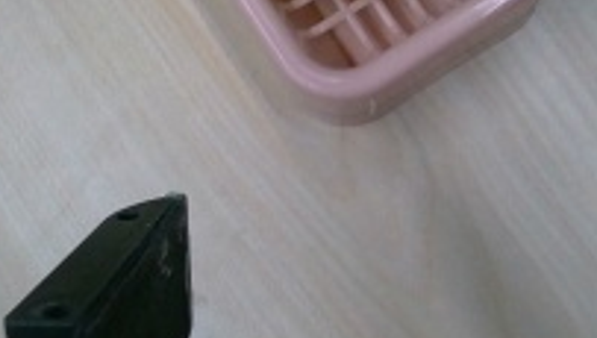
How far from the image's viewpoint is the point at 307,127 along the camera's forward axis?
198 mm

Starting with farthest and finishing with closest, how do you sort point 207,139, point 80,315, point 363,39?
point 207,139 > point 363,39 > point 80,315

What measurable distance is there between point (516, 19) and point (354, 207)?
0.235 feet

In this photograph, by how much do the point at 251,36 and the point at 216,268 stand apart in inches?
2.88

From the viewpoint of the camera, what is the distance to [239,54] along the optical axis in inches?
7.99

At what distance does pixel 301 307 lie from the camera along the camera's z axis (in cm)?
19.4

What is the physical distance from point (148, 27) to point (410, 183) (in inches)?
3.79

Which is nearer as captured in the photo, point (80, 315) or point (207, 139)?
point (80, 315)

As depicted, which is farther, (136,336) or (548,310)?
(548,310)

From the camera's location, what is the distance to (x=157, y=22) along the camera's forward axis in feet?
0.682

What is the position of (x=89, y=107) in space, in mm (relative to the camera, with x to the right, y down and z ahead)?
(-66, -19, 209)

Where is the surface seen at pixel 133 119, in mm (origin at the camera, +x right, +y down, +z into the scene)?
(-51, -16, 206)

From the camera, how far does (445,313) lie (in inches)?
7.37

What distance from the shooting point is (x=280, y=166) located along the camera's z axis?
19.8cm

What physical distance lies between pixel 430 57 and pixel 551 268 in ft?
0.242

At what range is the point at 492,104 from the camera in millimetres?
190

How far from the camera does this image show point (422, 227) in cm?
19.0

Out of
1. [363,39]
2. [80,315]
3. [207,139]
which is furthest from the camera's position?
[207,139]

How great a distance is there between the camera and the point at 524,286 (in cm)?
18.4

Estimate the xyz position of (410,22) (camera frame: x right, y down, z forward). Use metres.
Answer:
(0.032, -0.042, 0.181)

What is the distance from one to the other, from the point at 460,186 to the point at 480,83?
32mm

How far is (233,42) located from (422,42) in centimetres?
6.6
